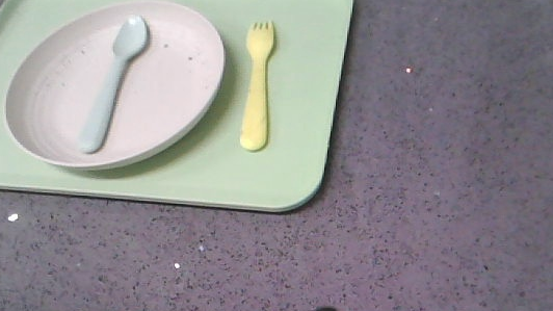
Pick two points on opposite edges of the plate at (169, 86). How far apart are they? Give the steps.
Real size ≈ 19.4 cm
Edge pixels: (13, 134), (220, 38)
Size in pixels = √((220 − 13)² + (134 − 38)²) = 228 px
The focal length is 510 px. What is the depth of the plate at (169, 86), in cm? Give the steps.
Depth = focal length × real size ÷ size in pixels = 510 × 19.4 ÷ 228 = 43.4 cm
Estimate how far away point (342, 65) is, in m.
0.445
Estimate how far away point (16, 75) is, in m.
0.465
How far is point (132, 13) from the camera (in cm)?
50.9
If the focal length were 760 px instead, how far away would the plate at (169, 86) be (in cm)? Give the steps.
Depth = focal length × real size ÷ size in pixels = 760 × 19.4 ÷ 228 = 64.7 cm
